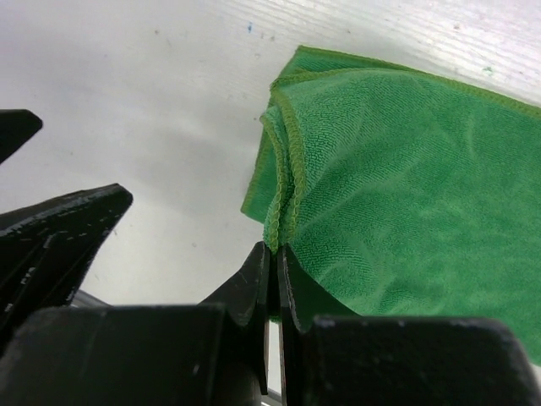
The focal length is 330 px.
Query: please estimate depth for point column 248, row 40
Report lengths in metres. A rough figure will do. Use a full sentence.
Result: In this image, the depth of point column 248, row 40 is roughly 0.24 metres.
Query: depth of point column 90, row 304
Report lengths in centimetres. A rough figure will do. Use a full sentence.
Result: The z-distance from the camera to point column 90, row 304 is 42 centimetres.
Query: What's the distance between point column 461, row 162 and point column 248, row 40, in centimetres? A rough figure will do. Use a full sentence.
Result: The estimated distance from point column 248, row 40 to point column 461, row 162 is 17 centimetres.
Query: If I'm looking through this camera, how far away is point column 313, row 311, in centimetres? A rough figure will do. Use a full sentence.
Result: Point column 313, row 311 is at a depth of 7 centimetres.
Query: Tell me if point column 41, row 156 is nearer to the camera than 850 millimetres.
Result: Yes.
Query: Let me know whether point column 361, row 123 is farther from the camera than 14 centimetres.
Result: Yes.
